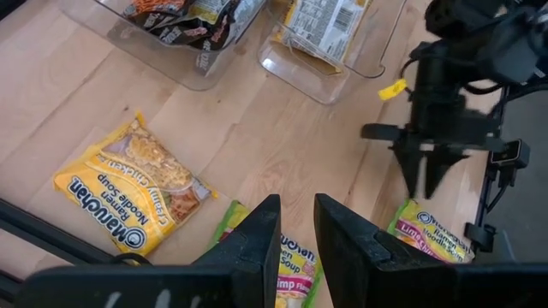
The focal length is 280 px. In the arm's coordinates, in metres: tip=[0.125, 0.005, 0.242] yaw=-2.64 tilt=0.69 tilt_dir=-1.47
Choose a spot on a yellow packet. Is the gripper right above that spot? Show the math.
Yellow packet: at (128, 183)
Going straight down, the gripper lands at: (222, 225)
Offset right in the picture ≈ -0.104 m
Offset up in the picture ≈ 0.041 m
Picture right, in the arm's axes = (cos(yaw), sin(yaw)) = (cos(-2.64), sin(-2.64)) = (-0.877, -0.481)
Picture up, in the arm's axes = (-sin(yaw), cos(yaw)) = (0.481, -0.877)
Move = offset right * picture right + offset up * picture up = -0.104 * (-0.877, -0.481) + 0.041 * (0.481, -0.877) = (0.111, 0.014) m
Goal = tip + move = (0.125, 0.005) + (0.111, 0.014) = (0.236, 0.019) m
Distance to move = sqrt(0.111^2 + 0.014^2) = 0.112 m
Lined up (within 0.02 m)? 0.112 >= 0.02, so no
